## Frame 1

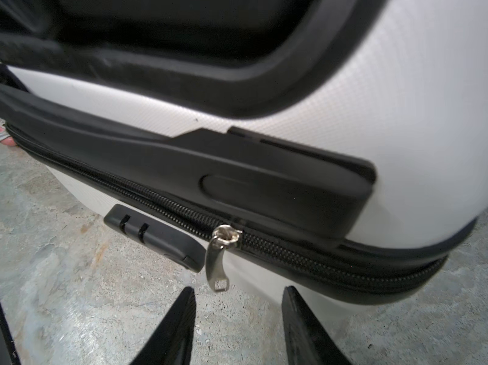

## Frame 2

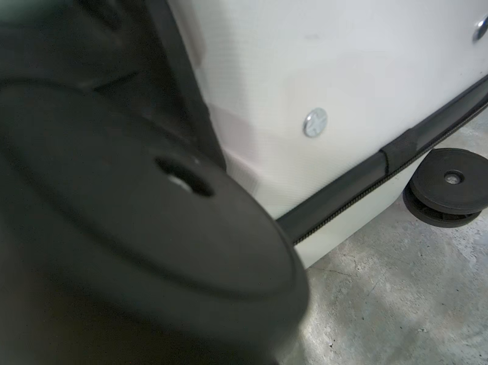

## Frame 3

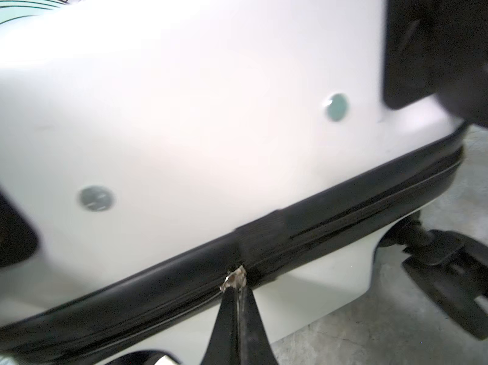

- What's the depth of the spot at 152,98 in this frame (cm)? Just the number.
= 7.2
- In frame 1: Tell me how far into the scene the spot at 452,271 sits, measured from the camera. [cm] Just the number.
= 26.7
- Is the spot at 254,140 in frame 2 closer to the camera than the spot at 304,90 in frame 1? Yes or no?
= No
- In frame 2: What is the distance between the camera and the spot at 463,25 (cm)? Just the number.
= 11.0
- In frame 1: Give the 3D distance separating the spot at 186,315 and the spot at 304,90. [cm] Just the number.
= 8.5
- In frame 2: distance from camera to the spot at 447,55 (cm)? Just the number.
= 12.3
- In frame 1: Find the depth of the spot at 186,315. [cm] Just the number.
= 8.0
